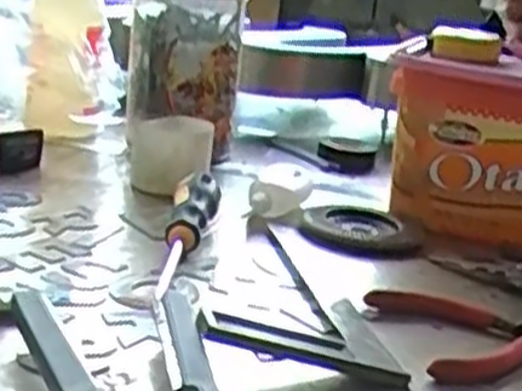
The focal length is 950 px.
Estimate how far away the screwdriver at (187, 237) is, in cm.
63.2
